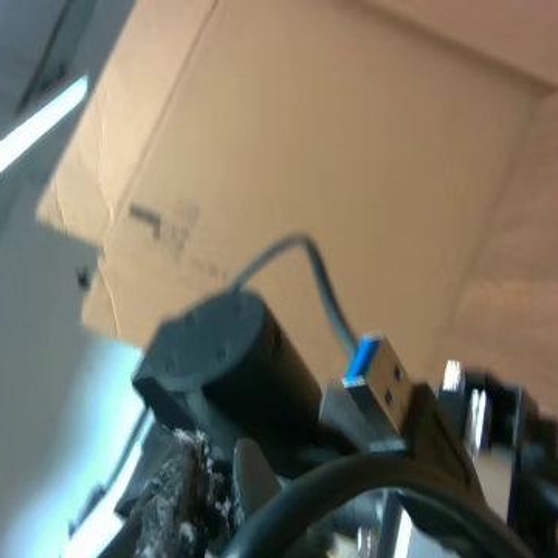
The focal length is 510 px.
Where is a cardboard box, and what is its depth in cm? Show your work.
Position in the image: (310, 121)
Edge pixels: (88, 106), (468, 266)
Apparent size = √((468 − 88)² + (266 − 106)²) = 412 px
Physical size ≈ 80.0 cm
Distance from the camera = focal length × physical size ÷ apparent size = 510 × 80.0 ÷ 412 = 99.0 cm
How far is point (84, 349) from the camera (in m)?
3.48
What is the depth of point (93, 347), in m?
3.48
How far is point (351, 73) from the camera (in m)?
0.99
